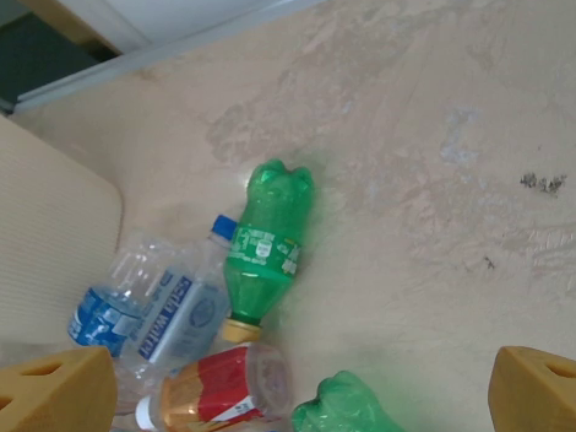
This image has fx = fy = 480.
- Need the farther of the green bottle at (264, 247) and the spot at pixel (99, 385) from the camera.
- The green bottle at (264, 247)
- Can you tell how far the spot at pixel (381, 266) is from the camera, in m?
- About 0.405 m
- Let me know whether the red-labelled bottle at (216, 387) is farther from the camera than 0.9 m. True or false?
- False
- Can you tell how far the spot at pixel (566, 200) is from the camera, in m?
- About 0.351 m
